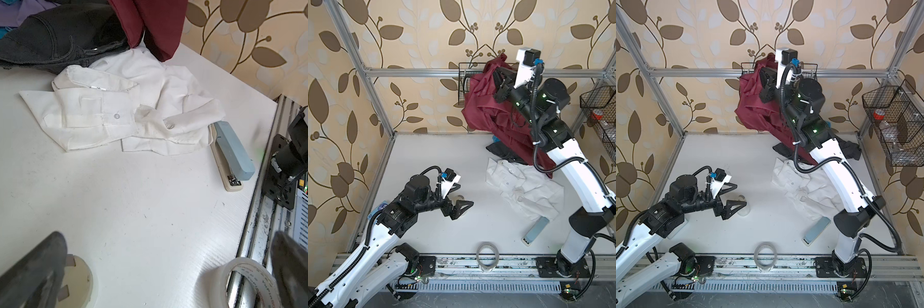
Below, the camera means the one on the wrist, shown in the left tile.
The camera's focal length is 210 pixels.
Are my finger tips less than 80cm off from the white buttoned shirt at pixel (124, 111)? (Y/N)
Y
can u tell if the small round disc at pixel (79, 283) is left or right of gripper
left
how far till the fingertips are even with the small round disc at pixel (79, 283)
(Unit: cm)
around 4.6cm
